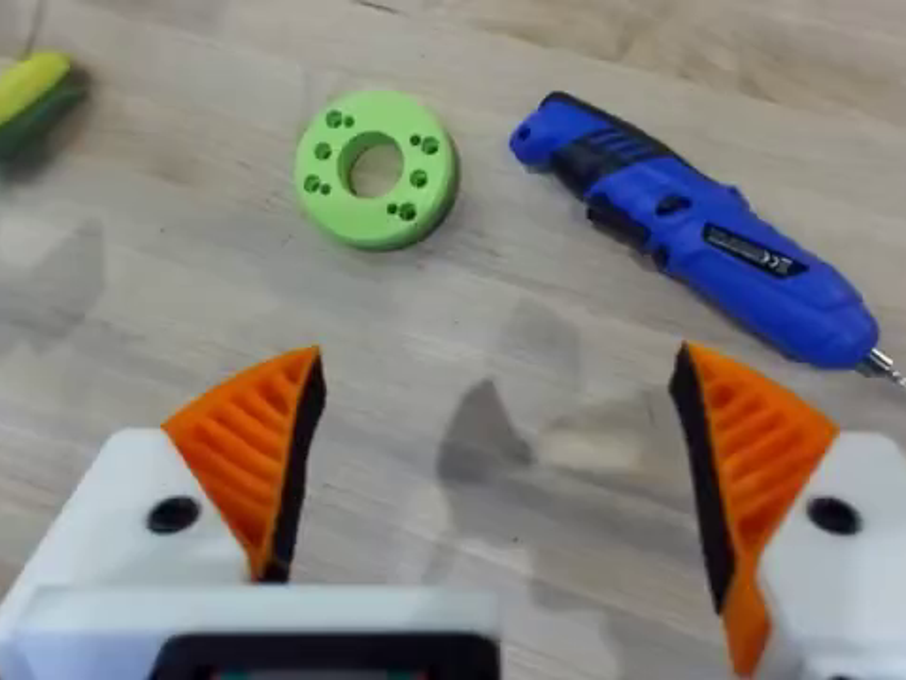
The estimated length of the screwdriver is 22.8 cm.
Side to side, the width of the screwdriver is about 4.9 cm.
